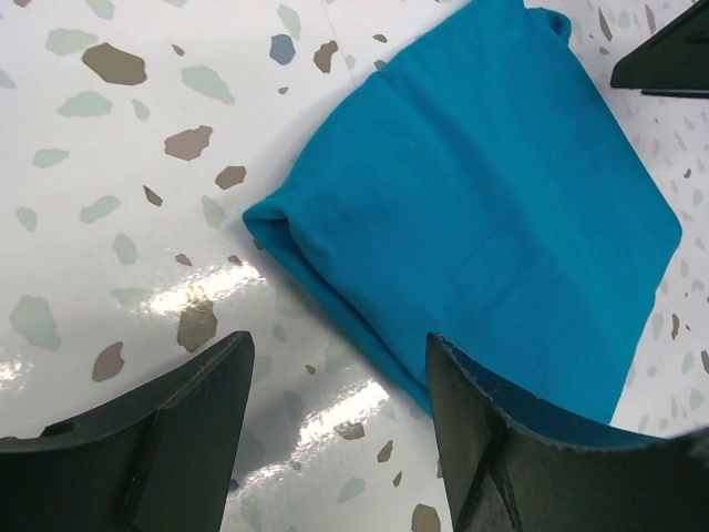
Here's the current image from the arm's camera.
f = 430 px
how far do the fingers have to go forward to get to the fabric at <454, 205>
A rough figure will do.
0.08m.
How much left-right adjustment before the fingers are lined up with the fabric at <454, 205>? A rough figure will do.
0.05m to the right.
